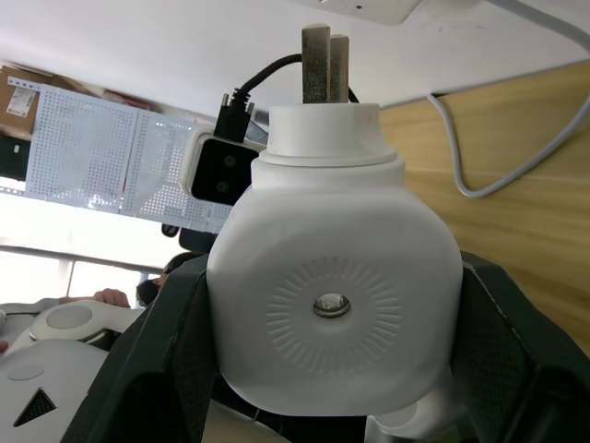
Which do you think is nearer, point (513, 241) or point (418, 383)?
point (418, 383)

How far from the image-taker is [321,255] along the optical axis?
0.242 feet

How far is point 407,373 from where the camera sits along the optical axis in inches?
3.26

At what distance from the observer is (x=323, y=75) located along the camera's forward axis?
0.081m

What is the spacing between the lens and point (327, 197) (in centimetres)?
7.3

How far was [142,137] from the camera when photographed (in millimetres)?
1391

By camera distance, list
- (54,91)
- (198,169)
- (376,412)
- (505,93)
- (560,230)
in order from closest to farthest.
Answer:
(376,412)
(198,169)
(560,230)
(505,93)
(54,91)

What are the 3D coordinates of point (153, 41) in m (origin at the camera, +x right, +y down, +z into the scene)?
(-0.228, -0.290, 0.579)

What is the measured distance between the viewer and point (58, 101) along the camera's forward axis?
4.341 feet

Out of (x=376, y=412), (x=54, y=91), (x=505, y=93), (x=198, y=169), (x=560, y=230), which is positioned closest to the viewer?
(x=376, y=412)

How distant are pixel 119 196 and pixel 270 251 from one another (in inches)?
59.56

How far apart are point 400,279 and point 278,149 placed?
3.8 cm

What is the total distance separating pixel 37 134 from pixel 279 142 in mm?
1599

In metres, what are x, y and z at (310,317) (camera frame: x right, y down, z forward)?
(0.004, 0.021, 0.080)

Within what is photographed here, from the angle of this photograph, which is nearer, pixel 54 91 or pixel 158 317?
pixel 158 317

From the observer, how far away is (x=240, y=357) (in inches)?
3.23

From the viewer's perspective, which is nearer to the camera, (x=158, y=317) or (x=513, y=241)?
(x=158, y=317)

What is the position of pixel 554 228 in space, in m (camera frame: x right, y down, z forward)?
(0.229, 0.006, 0.315)

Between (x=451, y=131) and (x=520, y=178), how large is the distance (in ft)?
0.433

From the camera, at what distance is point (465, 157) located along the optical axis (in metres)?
0.440

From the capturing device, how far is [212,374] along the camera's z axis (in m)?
0.083

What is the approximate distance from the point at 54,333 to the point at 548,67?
1.742 ft

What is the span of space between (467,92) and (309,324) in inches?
18.79
